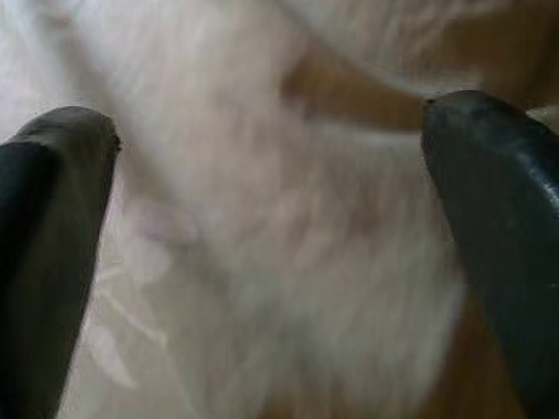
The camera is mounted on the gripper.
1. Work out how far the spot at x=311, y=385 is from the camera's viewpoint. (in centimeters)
About 12.1 centimeters
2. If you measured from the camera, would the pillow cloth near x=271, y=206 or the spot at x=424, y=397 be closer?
The spot at x=424, y=397
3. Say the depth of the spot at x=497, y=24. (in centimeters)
About 16.7 centimeters
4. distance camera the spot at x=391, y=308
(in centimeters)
About 12.7 centimeters
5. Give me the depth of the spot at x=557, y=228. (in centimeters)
About 6.4 centimeters
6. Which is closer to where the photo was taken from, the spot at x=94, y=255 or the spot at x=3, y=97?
The spot at x=94, y=255
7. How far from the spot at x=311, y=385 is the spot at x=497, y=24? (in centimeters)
About 12.4 centimeters
